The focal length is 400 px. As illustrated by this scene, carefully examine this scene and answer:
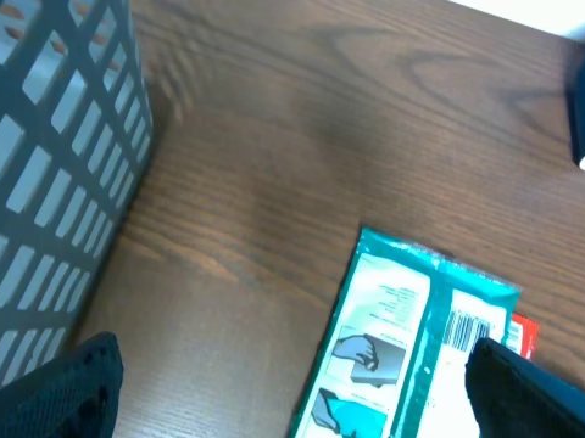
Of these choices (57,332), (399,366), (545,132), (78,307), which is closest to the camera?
(57,332)

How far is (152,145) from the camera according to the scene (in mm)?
339

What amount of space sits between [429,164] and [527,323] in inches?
6.22

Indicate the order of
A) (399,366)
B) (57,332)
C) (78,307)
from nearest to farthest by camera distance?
1. (57,332)
2. (78,307)
3. (399,366)

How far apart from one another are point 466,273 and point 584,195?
0.16 meters

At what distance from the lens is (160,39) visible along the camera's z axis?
0.37 m

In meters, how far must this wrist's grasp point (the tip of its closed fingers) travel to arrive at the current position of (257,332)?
0.22

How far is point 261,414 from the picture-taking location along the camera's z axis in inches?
11.32

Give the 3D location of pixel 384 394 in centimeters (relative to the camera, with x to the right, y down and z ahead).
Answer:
(6.6, 12.7, 28.2)

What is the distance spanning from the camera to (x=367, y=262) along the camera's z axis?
1.037 feet

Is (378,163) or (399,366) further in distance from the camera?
(378,163)

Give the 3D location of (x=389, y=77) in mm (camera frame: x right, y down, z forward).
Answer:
(95, -139, 385)

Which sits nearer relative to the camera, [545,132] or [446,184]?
[446,184]

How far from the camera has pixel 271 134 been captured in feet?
1.16

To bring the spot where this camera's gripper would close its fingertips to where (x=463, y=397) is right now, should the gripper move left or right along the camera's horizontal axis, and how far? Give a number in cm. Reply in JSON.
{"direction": "right", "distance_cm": 12.6}

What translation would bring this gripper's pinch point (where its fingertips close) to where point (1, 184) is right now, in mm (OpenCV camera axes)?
(-103, -46, 44)

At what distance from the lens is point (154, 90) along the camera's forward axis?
354mm

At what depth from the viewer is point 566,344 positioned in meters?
0.33

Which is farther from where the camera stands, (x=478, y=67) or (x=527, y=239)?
(x=478, y=67)

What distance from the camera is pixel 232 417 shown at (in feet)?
0.94

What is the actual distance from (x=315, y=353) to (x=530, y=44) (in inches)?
15.47

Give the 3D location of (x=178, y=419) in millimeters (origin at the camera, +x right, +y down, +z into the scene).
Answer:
(-81, 143, 281)

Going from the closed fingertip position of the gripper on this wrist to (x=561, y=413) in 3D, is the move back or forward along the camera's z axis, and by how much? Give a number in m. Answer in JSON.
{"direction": "back", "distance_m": 0.032}

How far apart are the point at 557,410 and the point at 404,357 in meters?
0.24

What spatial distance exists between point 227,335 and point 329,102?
0.737ft

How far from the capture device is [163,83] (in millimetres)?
357

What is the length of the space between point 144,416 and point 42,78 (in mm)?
235
